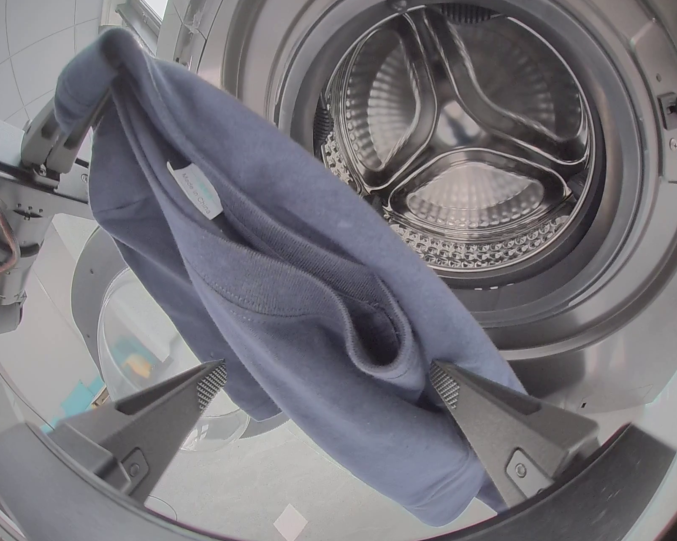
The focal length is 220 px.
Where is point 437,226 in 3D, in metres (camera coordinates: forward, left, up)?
(0.481, -0.230, 0.099)

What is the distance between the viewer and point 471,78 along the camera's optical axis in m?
0.243

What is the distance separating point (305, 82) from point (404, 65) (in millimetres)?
294

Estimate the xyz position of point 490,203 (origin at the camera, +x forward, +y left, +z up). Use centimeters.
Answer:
(38.4, -31.1, 13.1)

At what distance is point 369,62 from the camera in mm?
304

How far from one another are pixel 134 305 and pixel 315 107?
13.52 inches

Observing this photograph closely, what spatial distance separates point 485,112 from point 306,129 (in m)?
0.311

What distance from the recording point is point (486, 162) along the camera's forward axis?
1.106ft

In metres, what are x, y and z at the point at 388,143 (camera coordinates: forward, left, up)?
(0.414, -0.109, 0.265)

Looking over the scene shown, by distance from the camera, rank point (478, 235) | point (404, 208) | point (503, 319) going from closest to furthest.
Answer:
point (503, 319)
point (478, 235)
point (404, 208)

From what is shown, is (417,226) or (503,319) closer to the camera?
(503,319)

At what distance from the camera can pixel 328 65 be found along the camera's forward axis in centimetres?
13.6

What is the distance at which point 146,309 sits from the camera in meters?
0.238

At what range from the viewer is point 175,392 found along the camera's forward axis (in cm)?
5.8

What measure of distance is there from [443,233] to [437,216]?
4.0 cm

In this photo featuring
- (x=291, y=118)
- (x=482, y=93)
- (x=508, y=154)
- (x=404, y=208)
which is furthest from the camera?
(x=404, y=208)

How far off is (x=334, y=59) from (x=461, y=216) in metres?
0.413

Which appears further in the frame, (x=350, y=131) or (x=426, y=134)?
(x=350, y=131)

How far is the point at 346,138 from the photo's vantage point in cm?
45.2

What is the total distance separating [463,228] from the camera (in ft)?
1.464

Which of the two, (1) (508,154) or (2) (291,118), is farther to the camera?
(1) (508,154)

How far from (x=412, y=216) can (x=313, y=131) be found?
36.1cm

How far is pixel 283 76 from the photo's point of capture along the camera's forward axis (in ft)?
0.445
